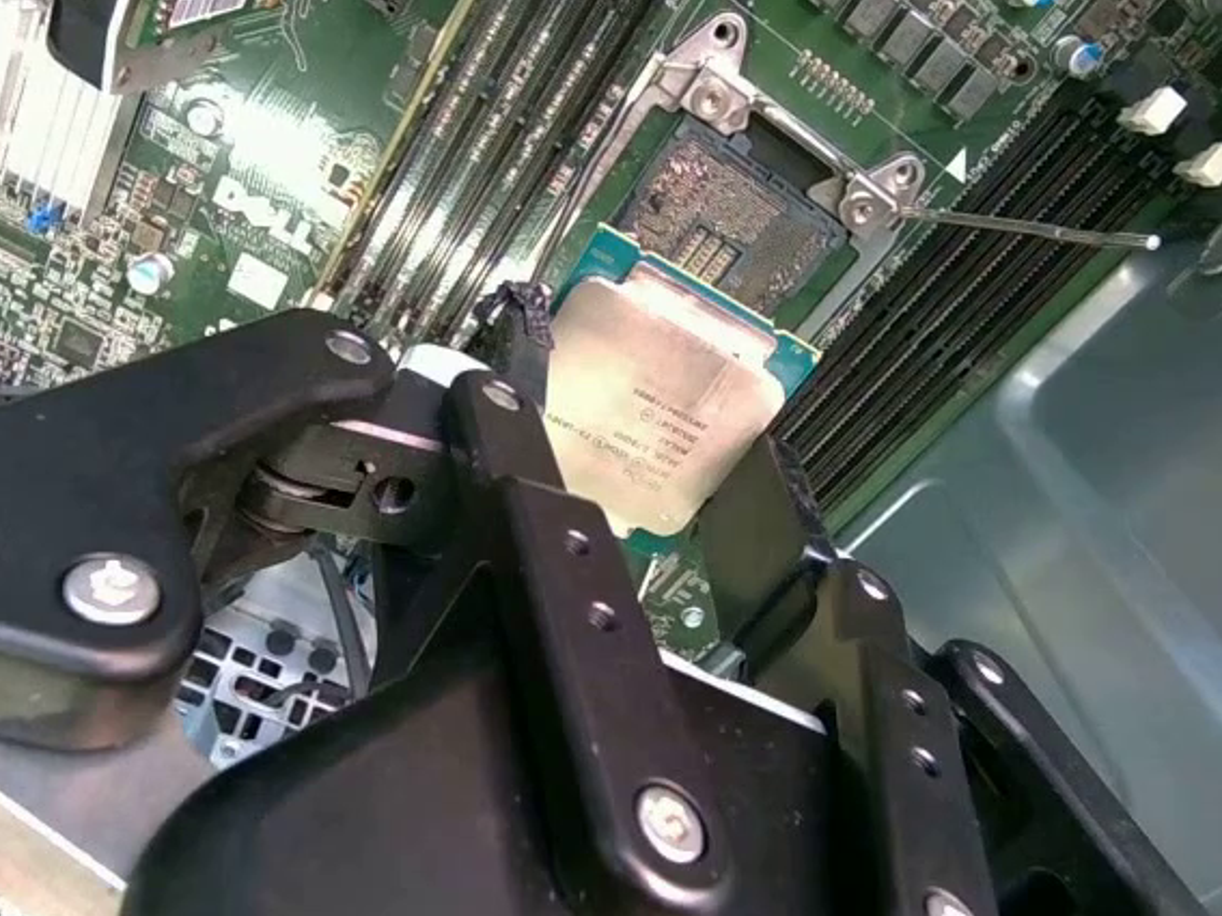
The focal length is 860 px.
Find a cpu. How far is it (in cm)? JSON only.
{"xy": [667, 399], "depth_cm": 15.1}
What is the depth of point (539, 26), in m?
0.19
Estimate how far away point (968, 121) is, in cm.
20.2
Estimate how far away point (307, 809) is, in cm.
5.8
